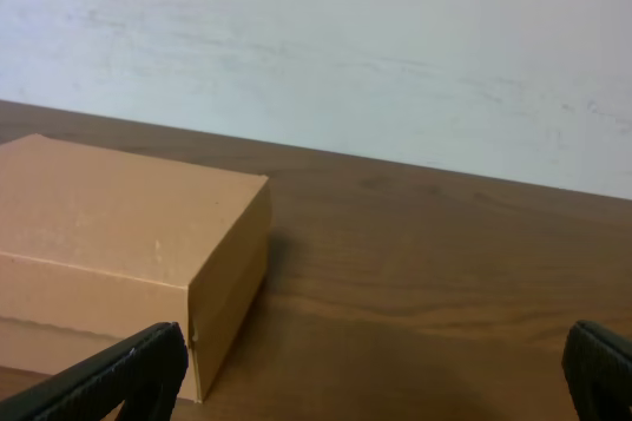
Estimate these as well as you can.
Range to the box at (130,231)?
Answer: 0.217 m
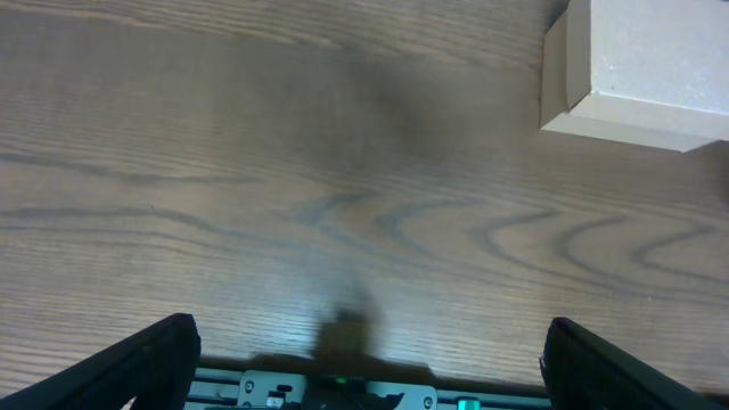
Range to the box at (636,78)?
Answer: 0.362 m
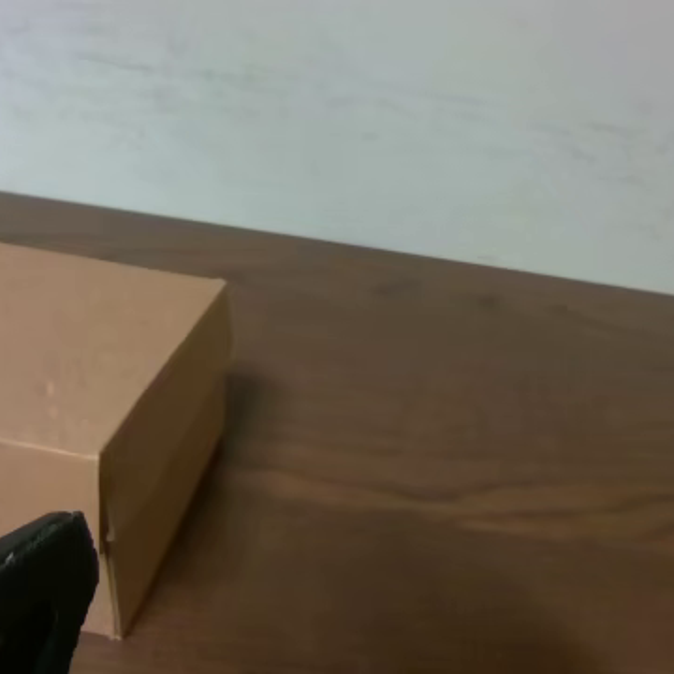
Range to the box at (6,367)?
Answer: 0.217 m
